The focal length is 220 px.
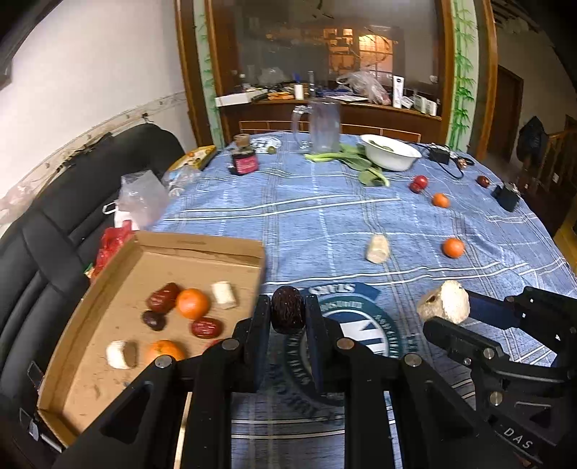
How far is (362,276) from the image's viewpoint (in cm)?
25.2

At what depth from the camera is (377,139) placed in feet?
1.601

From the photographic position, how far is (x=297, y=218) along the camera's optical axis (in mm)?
345

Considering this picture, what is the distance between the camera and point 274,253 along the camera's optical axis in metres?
0.290

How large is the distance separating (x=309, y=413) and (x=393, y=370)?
0.128m

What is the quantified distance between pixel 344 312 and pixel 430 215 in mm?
227

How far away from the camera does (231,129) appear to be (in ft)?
3.887

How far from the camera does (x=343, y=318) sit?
0.710 feet

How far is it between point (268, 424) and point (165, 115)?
1.700m

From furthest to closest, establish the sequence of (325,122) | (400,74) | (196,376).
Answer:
(400,74) > (325,122) > (196,376)

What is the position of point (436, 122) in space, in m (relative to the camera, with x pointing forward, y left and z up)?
(0.765, -0.706, 0.576)

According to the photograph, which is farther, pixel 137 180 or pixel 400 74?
pixel 400 74

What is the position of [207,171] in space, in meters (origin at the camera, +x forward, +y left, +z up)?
(0.490, 0.193, 0.173)

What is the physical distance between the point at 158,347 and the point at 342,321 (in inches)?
7.05

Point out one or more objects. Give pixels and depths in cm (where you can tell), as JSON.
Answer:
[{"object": "glass jug", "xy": [323, 125]}, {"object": "cardboard box", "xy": [202, 245], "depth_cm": 26.8}, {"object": "dark jar", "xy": [244, 161], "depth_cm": 45.2}, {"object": "black sofa", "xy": [72, 202]}, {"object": "white bowl", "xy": [391, 152]}, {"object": "dark wrinkled date", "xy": [287, 310], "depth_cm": 11.2}]

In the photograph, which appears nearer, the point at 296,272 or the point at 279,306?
the point at 279,306

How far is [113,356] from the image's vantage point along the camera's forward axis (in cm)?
14.1

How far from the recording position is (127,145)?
33.31 inches
